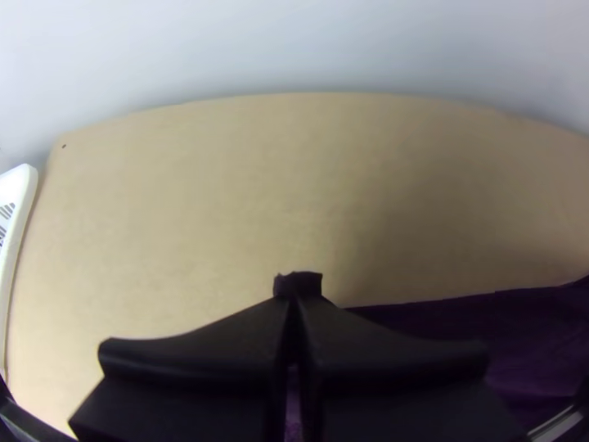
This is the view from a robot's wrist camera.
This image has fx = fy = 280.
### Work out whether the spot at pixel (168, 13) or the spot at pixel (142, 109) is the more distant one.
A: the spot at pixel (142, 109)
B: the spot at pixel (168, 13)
A

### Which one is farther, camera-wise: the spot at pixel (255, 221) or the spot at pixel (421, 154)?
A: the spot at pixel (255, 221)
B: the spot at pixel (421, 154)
B

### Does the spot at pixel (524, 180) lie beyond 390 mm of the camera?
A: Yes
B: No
B

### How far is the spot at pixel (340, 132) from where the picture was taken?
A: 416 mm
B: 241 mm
B

